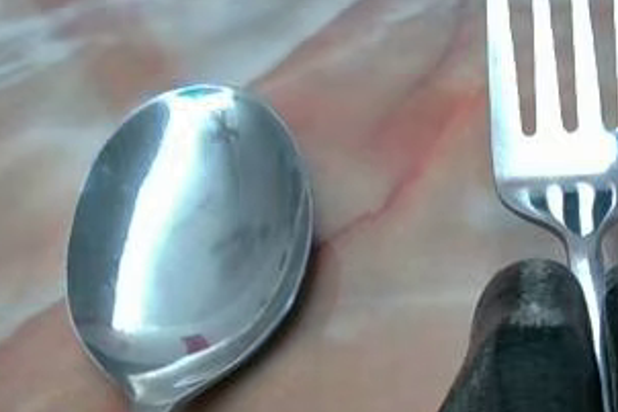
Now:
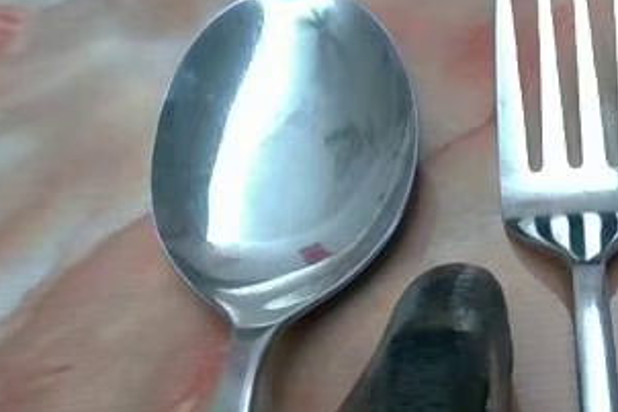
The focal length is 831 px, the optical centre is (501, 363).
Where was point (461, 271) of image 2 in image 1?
moved
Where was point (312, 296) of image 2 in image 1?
[208, 375]
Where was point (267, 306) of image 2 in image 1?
[168, 384]
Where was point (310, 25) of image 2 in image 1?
[213, 124]
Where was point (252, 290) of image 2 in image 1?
[154, 372]
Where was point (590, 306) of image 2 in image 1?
moved
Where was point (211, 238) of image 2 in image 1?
[117, 324]
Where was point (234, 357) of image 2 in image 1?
out of view
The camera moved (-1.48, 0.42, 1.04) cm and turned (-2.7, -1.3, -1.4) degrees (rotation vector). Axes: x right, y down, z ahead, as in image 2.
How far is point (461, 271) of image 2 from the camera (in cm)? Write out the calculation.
In image 1: it moved, so can't triangulate
Estimated depth ≈ 11.3 cm
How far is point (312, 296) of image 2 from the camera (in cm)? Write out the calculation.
In image 1: (208, 375)
Lens distortion: small
With the camera's turn undone = (208, 375) rotated by (2.7, 1.3, 1.4) degrees = (229, 329)
Disparity in x = 229 − 312 = -83 px
Pixels from centre = 229 − 501 = -272 px
Depth = (focal length × move right − pixels from centre × move ahead) / disparity = (831 × (-1.48) − (-272) × 1.04) / (-83) = (-1229.88 − (-282.88)) / (-83) = -947 / (-83) = 11.4 cm
